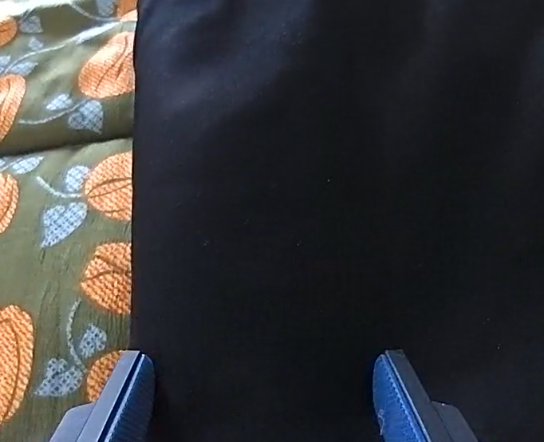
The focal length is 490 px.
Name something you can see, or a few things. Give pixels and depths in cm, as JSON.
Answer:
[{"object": "pants", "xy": [466, 203], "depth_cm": 13.7}]

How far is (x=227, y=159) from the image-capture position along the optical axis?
14.0cm

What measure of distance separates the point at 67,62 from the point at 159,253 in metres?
0.15

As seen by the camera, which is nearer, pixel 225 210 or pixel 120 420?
pixel 120 420

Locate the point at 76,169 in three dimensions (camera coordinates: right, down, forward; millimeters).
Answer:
(-80, -22, 190)

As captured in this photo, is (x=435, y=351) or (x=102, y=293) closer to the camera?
(x=435, y=351)

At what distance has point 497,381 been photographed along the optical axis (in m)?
0.12

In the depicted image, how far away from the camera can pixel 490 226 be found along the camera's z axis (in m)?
0.13

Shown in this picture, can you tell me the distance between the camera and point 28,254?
0.540 feet

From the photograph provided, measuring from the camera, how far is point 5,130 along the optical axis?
0.676 feet

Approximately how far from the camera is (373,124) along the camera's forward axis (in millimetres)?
144

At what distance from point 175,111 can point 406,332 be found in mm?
97

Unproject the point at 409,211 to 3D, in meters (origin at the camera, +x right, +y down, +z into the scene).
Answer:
(0.039, -0.003, 0.136)

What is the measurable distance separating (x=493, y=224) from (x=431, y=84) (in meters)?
0.05

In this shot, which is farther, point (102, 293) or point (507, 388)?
point (102, 293)

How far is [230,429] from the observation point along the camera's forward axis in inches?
4.53

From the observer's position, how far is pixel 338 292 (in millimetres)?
128

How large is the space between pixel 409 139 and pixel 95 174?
0.391 ft
